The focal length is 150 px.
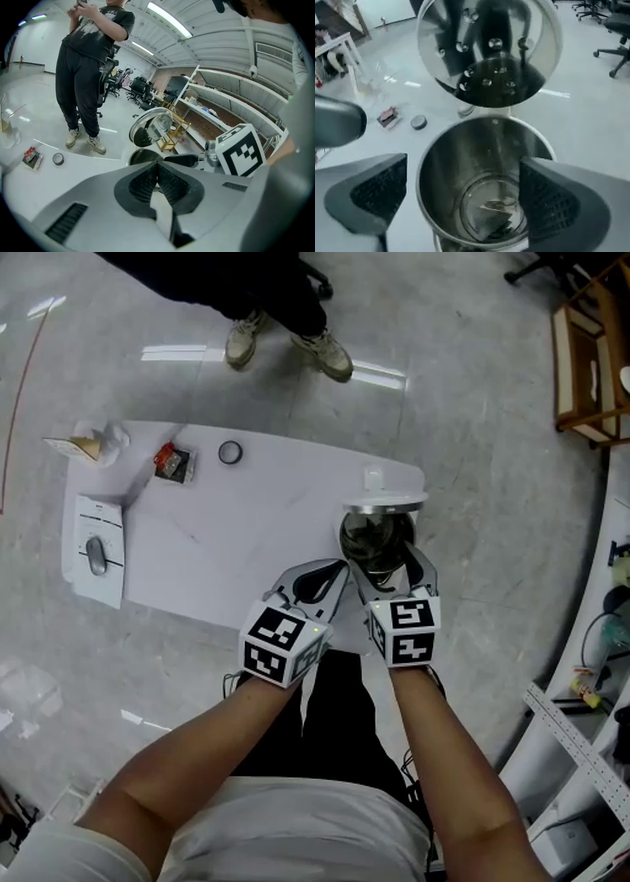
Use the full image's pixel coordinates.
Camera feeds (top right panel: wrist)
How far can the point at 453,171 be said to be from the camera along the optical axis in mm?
205

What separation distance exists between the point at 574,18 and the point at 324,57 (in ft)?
17.539

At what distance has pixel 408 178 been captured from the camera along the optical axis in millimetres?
408

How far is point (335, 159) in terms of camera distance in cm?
47.3

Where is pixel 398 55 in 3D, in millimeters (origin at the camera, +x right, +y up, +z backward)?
(-1378, 1248, -2346)

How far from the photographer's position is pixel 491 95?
0.473 feet

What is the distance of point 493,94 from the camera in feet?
0.468

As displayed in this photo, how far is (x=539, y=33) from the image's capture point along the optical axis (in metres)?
0.092

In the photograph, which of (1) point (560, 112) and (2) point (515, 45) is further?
(1) point (560, 112)

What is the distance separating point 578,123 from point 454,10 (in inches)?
42.13

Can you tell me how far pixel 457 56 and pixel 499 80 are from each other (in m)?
0.044

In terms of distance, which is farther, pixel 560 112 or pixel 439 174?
pixel 560 112

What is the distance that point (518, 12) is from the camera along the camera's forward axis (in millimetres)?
82

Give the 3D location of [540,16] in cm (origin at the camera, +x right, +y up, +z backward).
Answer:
(5.0, 7.3, -8.2)

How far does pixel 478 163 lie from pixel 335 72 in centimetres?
394.7

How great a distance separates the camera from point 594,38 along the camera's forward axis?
1.518 meters

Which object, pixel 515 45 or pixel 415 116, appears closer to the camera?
pixel 515 45
